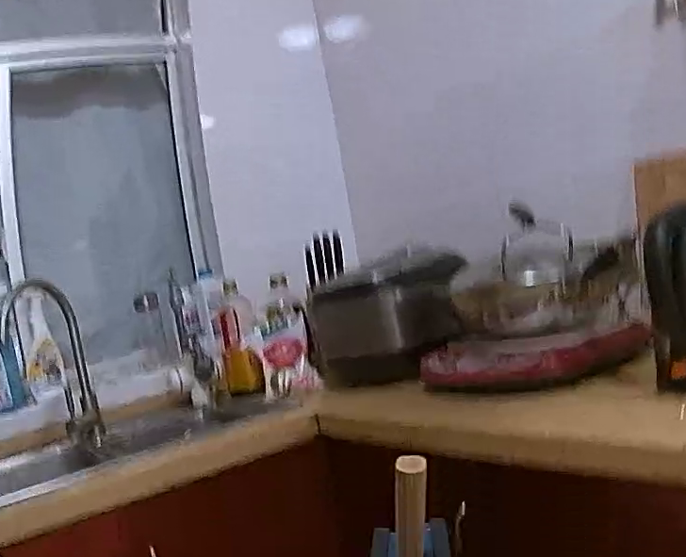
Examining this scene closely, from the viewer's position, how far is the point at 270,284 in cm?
138.8

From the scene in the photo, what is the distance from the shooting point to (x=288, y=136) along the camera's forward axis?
1.731m

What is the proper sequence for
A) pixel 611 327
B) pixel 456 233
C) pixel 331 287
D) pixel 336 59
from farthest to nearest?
pixel 336 59, pixel 456 233, pixel 331 287, pixel 611 327

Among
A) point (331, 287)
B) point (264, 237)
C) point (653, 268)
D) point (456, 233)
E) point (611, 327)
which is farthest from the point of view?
point (264, 237)

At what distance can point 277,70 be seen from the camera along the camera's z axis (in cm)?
173.9

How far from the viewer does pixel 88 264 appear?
150.6 centimetres

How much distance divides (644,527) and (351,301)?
2.275ft

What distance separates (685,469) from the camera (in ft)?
1.436

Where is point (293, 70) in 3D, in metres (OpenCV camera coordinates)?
(-0.167, -0.673, 1.772)

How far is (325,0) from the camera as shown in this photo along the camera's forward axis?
1.796 meters

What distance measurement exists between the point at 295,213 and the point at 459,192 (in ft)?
1.674

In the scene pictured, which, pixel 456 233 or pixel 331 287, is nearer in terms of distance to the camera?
pixel 331 287

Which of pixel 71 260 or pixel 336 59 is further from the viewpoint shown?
pixel 336 59

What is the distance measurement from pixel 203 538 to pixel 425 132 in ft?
3.703

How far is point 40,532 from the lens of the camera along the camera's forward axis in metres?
0.687

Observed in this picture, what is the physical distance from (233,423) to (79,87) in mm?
1192

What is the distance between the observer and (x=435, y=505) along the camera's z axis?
2.473ft

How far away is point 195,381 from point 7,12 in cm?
134.9

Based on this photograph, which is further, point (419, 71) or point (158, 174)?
point (158, 174)

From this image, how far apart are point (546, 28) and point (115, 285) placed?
126.5 cm

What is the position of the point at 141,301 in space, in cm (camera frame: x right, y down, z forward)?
(-52.4, 4.2, 145.0)

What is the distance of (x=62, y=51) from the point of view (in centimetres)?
146.6

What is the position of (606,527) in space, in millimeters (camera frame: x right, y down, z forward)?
(277, 255, 521)
